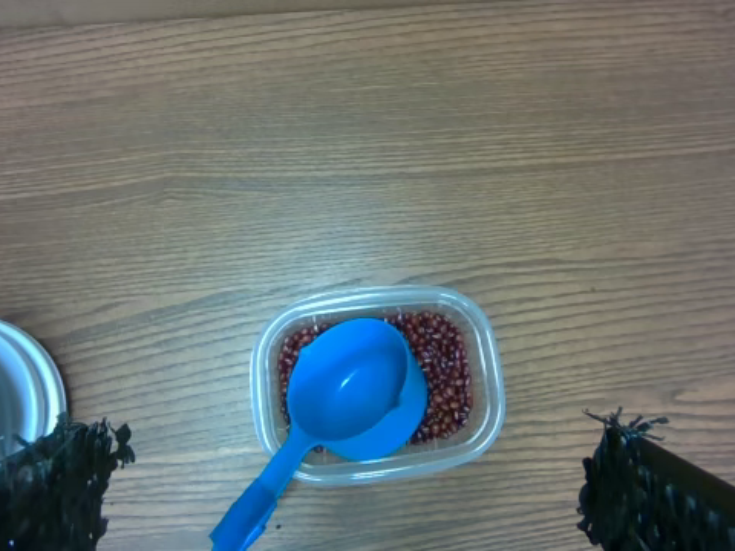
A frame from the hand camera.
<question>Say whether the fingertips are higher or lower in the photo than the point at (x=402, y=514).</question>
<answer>The fingertips are higher in the photo.</answer>
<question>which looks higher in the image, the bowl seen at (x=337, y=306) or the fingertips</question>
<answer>The bowl seen at (x=337, y=306) is higher in the image.</answer>
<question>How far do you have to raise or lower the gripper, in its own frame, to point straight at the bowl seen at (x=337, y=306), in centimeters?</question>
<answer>The gripper should go 8.4 centimeters down.</answer>
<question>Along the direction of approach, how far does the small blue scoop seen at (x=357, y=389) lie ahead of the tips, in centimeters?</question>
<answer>I'd say 15.4 centimeters.</answer>
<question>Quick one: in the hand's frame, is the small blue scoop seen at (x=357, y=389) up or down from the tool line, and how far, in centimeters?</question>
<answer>Go 10.4 centimeters down.</answer>
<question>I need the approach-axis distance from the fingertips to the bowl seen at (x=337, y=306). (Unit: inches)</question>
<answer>8.5 inches ahead.</answer>
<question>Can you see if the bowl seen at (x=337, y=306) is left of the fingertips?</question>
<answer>Yes.</answer>
